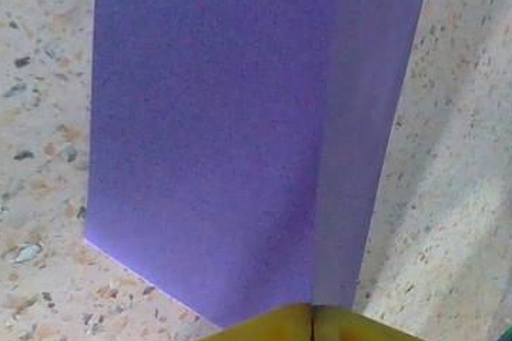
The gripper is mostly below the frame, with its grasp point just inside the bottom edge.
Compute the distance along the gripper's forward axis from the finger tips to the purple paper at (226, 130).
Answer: Measured along the approach axis, the fingertips are short of the purple paper at (226, 130) by 1.6 cm.
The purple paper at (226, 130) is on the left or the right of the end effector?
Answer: From the hand's current position, the purple paper at (226, 130) is to the left.
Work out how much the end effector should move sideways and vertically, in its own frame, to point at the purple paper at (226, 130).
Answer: In the tool frame, pointing the fingers straight at the purple paper at (226, 130) calls for a shift of 1.5 cm left and 3.0 cm up.
